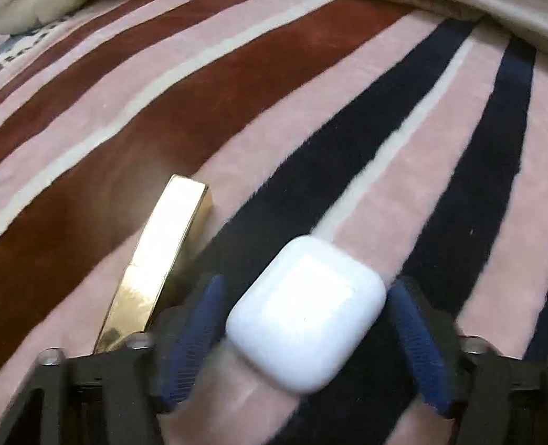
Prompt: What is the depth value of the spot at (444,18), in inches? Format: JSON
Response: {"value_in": 9.6}

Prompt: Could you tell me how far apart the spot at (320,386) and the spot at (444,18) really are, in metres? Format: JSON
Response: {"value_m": 0.336}

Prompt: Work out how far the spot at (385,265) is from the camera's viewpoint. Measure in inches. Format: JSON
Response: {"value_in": 4.7}

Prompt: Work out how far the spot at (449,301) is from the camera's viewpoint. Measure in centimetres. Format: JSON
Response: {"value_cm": 10.8}

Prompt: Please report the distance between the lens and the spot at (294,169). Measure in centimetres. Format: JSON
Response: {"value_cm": 15.0}

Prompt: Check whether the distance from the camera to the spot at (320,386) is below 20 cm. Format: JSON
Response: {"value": true}

